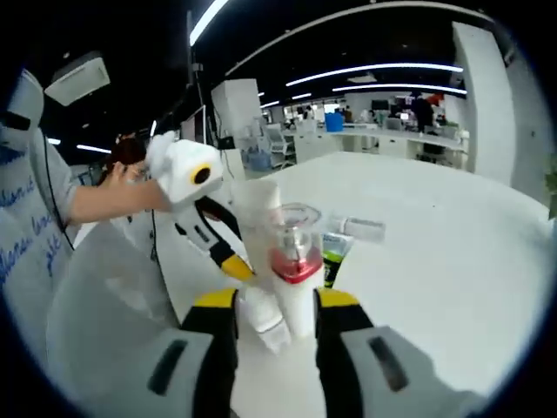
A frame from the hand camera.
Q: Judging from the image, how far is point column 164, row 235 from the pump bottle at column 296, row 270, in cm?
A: I'd say 51.3 centimeters.
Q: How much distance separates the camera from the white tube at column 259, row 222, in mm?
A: That's 157 millimeters.
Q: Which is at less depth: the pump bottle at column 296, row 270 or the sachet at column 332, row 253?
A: The pump bottle is nearer.
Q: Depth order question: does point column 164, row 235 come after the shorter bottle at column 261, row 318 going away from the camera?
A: Yes.
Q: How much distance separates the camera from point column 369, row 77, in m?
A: Its depth is about 3.814 meters.
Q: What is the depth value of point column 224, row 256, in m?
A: It's about 0.189 meters away.
